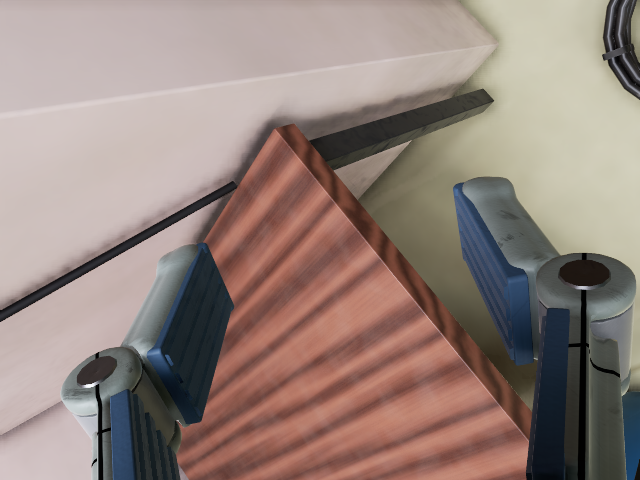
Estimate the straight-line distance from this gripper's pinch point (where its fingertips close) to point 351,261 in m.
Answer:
0.52

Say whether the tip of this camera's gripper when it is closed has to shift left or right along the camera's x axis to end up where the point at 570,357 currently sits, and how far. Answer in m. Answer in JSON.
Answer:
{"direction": "right", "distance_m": 0.032}

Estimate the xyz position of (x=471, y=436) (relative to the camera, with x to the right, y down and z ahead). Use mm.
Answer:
(184, 239, 613)

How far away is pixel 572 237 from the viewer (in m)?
1.14

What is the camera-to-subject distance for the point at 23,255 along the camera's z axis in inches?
21.55

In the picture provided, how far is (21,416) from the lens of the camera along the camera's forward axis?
1054 mm

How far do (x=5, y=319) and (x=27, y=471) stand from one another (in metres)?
0.61

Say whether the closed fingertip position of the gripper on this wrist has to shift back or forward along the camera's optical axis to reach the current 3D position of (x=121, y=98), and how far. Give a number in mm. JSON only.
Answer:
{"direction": "forward", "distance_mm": 317}

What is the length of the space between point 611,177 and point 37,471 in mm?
1360

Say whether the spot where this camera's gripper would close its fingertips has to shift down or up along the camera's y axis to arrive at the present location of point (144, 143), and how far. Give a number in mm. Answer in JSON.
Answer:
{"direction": "up", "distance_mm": 107}

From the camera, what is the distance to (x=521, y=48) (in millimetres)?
1079

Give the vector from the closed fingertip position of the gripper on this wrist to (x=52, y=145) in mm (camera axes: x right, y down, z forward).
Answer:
(-234, -89, 307)

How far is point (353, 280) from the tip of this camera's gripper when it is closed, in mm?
525

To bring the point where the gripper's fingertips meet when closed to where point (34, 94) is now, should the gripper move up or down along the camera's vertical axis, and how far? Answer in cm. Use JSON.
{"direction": "up", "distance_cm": 12.2}

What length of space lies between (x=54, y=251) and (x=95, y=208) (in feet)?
0.25

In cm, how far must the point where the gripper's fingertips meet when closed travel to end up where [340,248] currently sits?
51.8

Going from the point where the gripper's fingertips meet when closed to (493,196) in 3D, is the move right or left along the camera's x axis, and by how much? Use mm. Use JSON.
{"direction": "right", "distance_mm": 35}

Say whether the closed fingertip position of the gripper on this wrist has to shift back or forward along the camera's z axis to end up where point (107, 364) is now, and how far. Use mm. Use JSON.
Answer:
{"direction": "back", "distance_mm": 30}

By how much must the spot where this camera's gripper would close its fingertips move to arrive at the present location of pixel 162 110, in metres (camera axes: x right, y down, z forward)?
(-0.159, -0.135, 0.369)

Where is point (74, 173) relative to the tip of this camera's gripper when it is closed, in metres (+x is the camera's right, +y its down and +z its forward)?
(-0.241, -0.071, 0.360)
